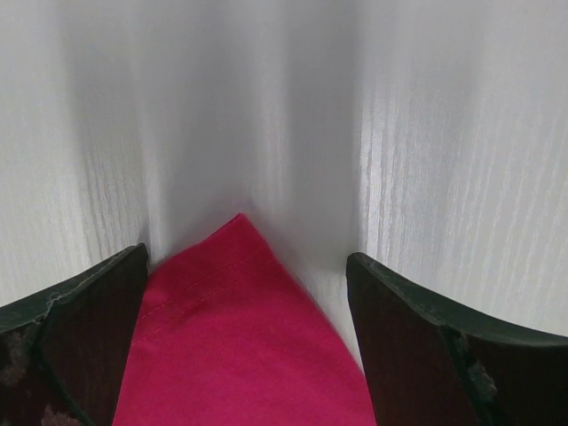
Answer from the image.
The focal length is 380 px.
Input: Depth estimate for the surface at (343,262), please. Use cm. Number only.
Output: 15.7
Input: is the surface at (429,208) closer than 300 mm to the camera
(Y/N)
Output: Y
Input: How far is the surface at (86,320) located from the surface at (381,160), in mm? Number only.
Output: 110
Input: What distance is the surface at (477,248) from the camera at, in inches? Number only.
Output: 6.3
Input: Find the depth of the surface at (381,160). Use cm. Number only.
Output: 14.5
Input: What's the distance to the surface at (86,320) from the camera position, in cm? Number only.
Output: 9.1
